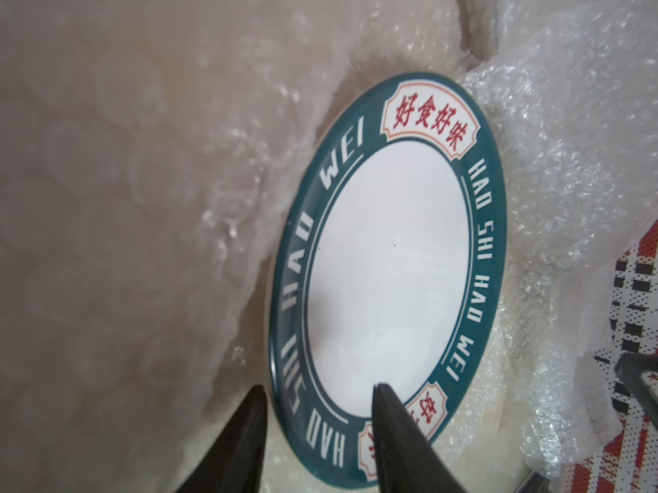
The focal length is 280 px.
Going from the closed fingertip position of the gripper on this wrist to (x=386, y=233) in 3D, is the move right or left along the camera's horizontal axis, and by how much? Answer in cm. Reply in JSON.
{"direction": "right", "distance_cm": 3.2}

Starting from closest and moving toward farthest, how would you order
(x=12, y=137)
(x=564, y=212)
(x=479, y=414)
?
1. (x=12, y=137)
2. (x=564, y=212)
3. (x=479, y=414)

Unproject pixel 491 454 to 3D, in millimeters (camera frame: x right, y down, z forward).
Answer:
(164, 198, 289)

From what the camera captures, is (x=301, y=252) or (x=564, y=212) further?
(x=564, y=212)

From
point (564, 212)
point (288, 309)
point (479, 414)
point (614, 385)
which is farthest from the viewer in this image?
point (614, 385)

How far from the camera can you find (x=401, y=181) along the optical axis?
0.451 feet

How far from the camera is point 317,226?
0.105 meters

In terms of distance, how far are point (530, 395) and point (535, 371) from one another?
0.089ft

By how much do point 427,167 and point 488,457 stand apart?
0.294 m

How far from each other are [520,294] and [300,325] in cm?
23.6

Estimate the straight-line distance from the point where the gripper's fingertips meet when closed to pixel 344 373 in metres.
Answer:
0.038

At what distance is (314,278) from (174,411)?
63 millimetres

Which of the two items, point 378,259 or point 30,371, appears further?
point 378,259

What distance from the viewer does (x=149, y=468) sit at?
85 mm

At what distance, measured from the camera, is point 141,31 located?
0.069m

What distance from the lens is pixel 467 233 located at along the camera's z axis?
0.619ft

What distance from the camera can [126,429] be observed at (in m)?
0.080

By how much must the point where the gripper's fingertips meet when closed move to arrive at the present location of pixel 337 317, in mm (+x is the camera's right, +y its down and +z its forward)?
(8, -20, 27)

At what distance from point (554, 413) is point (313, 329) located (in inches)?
12.21

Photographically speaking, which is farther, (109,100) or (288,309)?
(288,309)

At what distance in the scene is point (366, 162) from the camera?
11.8 centimetres

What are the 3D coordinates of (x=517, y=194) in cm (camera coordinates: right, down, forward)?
(13.5, -3.5, 20.5)

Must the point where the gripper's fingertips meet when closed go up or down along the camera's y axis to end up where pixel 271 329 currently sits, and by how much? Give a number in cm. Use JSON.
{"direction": "up", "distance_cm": 2.3}

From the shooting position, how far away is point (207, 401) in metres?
0.093

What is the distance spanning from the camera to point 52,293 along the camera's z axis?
2.59 inches

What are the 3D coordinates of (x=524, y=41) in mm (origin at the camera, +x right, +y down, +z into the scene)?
(111, -110, 161)

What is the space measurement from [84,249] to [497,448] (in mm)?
385
